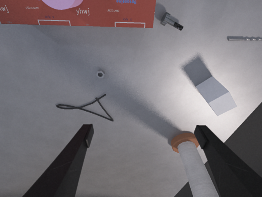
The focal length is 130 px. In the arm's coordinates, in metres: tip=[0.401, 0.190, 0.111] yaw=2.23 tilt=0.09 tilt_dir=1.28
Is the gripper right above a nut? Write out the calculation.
Nut: pixel (99, 75)
Spot straight below the gripper: (133, 54)
Offset right in the picture ≈ -0.074 m
Offset up in the picture ≈ -0.044 m
Picture right, in the arm's axes = (cos(yaw), sin(yaw)) = (cos(2.23), sin(2.23)) = (-0.612, 0.790)
Picture up, in the arm's axes = (-sin(yaw), cos(yaw)) = (-0.790, -0.612)
Move = offset right × picture right + offset up × picture up = -0.074 × (-0.612, 0.790) + (-0.044) × (-0.790, -0.612) = (0.080, -0.032) m
Target = tip + move = (0.401, 0.190) + (0.080, -0.032) = (0.481, 0.158) m
Distance to move = √(0.080² + (-0.032)²) = 0.086 m
Lined up (within 0.02 m)? 0.086 ≥ 0.02, so no
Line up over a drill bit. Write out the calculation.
Drill bit: pixel (243, 39)
Spot straight below the gripper: (133, 54)
Offset right in the picture ≈ 0.210 m
Offset up in the picture ≈ 0.026 m
Picture right, in the arm's axes = (cos(yaw), sin(yaw)) = (cos(2.23), sin(2.23)) = (-0.612, 0.790)
Picture up, in the arm's axes = (-sin(yaw), cos(yaw)) = (-0.790, -0.612)
Move = offset right × picture right + offset up × picture up = 0.210 × (-0.612, 0.790) + 0.026 × (-0.790, -0.612) = (-0.149, 0.150) m
Target = tip + move = (0.401, 0.190) + (-0.149, 0.150) = (0.252, 0.340) m
Distance to move = √((-0.149)² + 0.150²) = 0.211 m
Lined up before the move (within 0.02 m)? 0.211 ≥ 0.02, so no
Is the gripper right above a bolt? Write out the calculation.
Bolt: pixel (170, 21)
Spot straight below the gripper: (133, 54)
Offset right in the picture ≈ 0.062 m
Offset up in the picture ≈ 0.058 m
Picture right, in the arm's axes = (cos(yaw), sin(yaw)) = (cos(2.23), sin(2.23)) = (-0.612, 0.790)
Picture up, in the arm's axes = (-sin(yaw), cos(yaw)) = (-0.790, -0.612)
Move = offset right × picture right + offset up × picture up = 0.062 × (-0.612, 0.790) + 0.058 × (-0.790, -0.612) = (-0.084, 0.013) m
Target = tip + move = (0.401, 0.190) + (-0.084, 0.013) = (0.317, 0.203) m
Distance to move = √((-0.084)² + 0.013²) = 0.085 m
Lined up (within 0.02 m)? 0.085 ≥ 0.02, so no
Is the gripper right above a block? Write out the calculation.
Block: pixel (216, 96)
Spot straight below the gripper: (133, 54)
Offset right in the picture ≈ 0.166 m
Offset up in the picture ≈ -0.069 m
Picture right, in the arm's axes = (cos(yaw), sin(yaw)) = (cos(2.23), sin(2.23)) = (-0.612, 0.790)
Picture up, in the arm's axes = (-sin(yaw), cos(yaw)) = (-0.790, -0.612)
Move = offset right × picture right + offset up × picture up = 0.166 × (-0.612, 0.790) + (-0.069) × (-0.790, -0.612) = (-0.047, 0.173) m
Target = tip + move = (0.401, 0.190) + (-0.047, 0.173) = (0.354, 0.363) m
Distance to move = √((-0.047)² + 0.173²) = 0.179 m
Lined up (within 0.02 m)? 0.179 ≥ 0.02, so no
